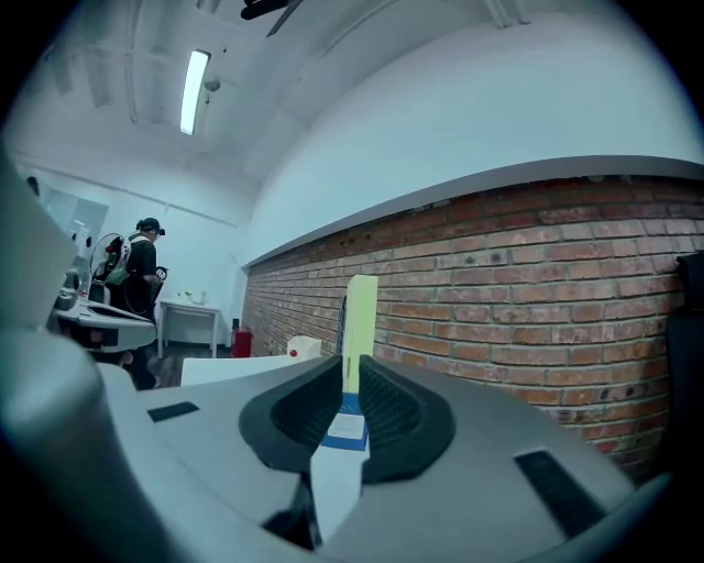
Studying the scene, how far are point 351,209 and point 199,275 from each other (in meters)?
2.729

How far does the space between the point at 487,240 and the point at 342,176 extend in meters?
0.782

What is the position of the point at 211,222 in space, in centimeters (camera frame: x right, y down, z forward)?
(-233.5, -90.6, 218.1)

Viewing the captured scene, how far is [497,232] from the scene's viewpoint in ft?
1.413

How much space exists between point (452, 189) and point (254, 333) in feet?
7.331

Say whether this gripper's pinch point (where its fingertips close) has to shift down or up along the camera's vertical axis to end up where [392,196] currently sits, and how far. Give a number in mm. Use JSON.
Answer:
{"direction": "up", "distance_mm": 364}

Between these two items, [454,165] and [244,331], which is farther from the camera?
[244,331]

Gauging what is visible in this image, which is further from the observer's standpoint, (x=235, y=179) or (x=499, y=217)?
(x=235, y=179)

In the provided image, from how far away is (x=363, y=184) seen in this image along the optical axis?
2.355 feet

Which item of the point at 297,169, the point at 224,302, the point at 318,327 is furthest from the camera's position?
the point at 224,302

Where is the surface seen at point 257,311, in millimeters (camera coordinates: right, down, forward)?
(-1133, 407, 1797)

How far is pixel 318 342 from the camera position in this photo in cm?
68.5

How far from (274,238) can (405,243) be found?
47.66 inches

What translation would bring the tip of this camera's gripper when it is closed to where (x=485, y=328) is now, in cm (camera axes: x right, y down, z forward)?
(41.0, 10.2, 31.1)

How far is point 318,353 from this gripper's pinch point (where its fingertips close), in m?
0.658

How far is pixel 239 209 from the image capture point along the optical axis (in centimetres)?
250.7

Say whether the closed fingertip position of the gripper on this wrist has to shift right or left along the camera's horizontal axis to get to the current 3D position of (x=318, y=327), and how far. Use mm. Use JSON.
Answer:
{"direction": "left", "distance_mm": 201}

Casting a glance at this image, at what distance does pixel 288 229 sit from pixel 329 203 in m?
0.492

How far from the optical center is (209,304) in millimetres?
2108

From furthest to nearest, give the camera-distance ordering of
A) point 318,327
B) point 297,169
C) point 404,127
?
point 297,169 > point 318,327 > point 404,127

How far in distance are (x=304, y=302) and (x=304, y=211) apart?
0.632m

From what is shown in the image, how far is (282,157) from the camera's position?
2.135 m

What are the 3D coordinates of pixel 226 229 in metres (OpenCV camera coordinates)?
(-2.154, -0.817, 2.355)

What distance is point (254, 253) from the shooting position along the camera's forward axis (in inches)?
72.62

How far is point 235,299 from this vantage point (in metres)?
2.363

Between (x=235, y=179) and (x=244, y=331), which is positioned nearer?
(x=244, y=331)

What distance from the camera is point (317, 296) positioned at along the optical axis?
3.323 feet
